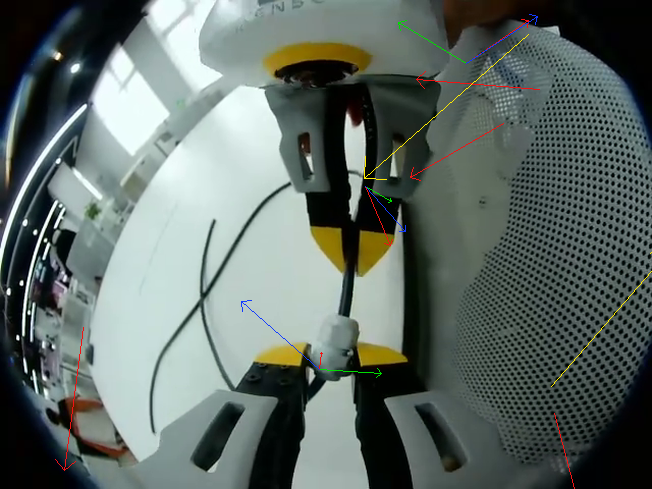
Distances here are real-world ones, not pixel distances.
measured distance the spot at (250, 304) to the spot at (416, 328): 7.6 inches
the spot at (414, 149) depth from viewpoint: 3.2 inches
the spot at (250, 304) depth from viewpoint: 9.9 inches
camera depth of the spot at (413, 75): 2.3 inches
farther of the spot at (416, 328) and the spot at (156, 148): the spot at (156, 148)
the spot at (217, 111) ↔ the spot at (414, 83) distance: 56.5 inches
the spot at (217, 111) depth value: 40.1 inches
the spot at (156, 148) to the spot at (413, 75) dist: 140.5 inches
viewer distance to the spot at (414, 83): 2.5 inches
